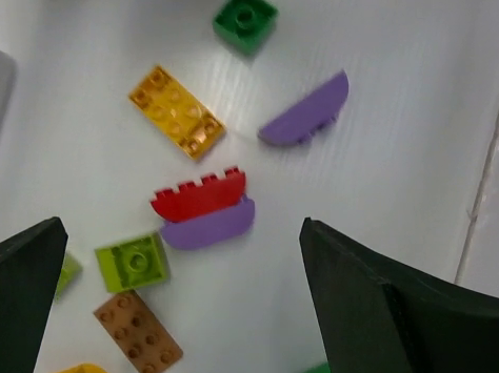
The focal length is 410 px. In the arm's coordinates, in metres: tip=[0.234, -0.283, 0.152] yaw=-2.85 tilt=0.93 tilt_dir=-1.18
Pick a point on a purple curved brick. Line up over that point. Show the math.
Purple curved brick: pixel (295, 126)
Spot straight below the gripper: (212, 214)
Error right in the image ≈ 0.053 m
Error up in the image ≈ 0.054 m
Image right, in the arm's axes = (cos(yaw), sin(yaw)) = (cos(-2.85), sin(-2.85)) = (-0.958, -0.287)
Image up, in the arm's axes = (-sin(yaw), cos(yaw)) = (0.287, -0.958)
Move = error right · image right + error up · image up = 0.053 · (-0.958, -0.287) + 0.054 · (0.287, -0.958) = (-0.035, -0.067) m
Target = tip + move = (0.234, -0.283) + (-0.035, -0.067) = (0.199, -0.350) m
Length of the move = √((-0.035)² + (-0.067)²) = 0.076 m
Lined up before moving (within 0.02 m)? 0.076 ≥ 0.02, so no
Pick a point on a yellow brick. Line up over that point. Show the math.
Yellow brick: pixel (171, 107)
Spot straight below the gripper: (212, 214)
Error right in the image ≈ -0.028 m
Error up in the image ≈ 0.070 m
Image right, in the arm's axes = (cos(yaw), sin(yaw)) = (cos(-2.85), sin(-2.85)) = (-0.958, -0.287)
Image up, in the arm's axes = (-sin(yaw), cos(yaw)) = (0.287, -0.958)
Move = error right · image right + error up · image up = -0.028 · (-0.958, -0.287) + 0.070 · (0.287, -0.958) = (0.047, -0.059) m
Target = tip + move = (0.234, -0.283) + (0.047, -0.059) = (0.281, -0.342) m
Length of the move = √(0.047² + (-0.059)²) = 0.075 m
Lined up before moving (within 0.02 m)? 0.075 ≥ 0.02, so no
